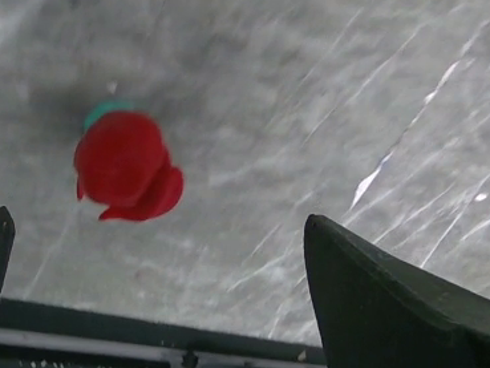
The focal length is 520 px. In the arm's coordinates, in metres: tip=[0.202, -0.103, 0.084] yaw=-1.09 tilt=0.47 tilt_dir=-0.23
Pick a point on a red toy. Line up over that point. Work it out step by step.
Red toy: pixel (122, 162)
Going straight down, the gripper lands at: (131, 169)
Gap right in the image ≈ -0.003 m
Gap up in the image ≈ 0.001 m
Image right, in the arm's axes = (cos(yaw), sin(yaw)) = (cos(-1.09), sin(-1.09)) = (0.462, -0.887)
Image up, in the arm's axes = (-sin(yaw), cos(yaw)) = (0.887, 0.462)
Move = gap right × image right + gap up × image up = -0.003 × (0.462, -0.887) + 0.001 × (0.887, 0.462) = (0.000, 0.003) m
Target = tip + move = (0.202, -0.103) + (0.000, 0.003) = (0.202, -0.100) m
Distance to move = √(0.000² + 0.003²) = 0.003 m
Lined up to begin with (within 0.02 m)? 0.003 < 0.02, so yes
